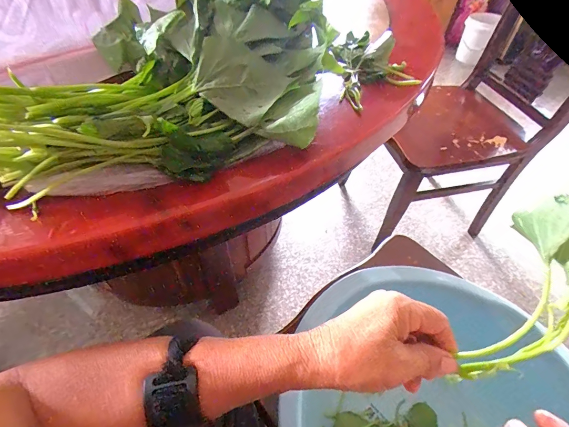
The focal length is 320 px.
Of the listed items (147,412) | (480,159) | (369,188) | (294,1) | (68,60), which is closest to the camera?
(147,412)

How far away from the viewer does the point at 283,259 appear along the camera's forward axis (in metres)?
1.14

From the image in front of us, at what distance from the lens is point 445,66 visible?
2324 mm

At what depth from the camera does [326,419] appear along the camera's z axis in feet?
1.50

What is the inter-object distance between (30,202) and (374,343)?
0.28 m

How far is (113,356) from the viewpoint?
23.7cm

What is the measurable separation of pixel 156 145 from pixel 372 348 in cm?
22.9

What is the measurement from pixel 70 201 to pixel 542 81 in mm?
1150

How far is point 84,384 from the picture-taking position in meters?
0.22

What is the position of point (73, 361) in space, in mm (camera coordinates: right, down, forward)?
(-155, 108, 235)

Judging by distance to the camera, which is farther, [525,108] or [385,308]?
[525,108]

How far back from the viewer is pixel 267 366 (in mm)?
219

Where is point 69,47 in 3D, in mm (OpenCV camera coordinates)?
(-232, -179, 344)

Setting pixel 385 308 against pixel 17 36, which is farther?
pixel 17 36

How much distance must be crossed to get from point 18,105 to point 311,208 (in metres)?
1.06

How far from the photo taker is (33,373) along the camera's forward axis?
22.6 centimetres

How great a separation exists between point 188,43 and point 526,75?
1.02 metres

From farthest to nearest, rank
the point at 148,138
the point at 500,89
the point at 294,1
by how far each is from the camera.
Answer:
the point at 500,89
the point at 294,1
the point at 148,138

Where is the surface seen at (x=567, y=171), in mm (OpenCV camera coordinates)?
(1232, -182, 1392)

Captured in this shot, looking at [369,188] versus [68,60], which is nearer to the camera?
[68,60]

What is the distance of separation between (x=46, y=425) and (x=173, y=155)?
0.670 feet

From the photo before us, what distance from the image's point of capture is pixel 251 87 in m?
0.30

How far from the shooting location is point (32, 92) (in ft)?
0.85
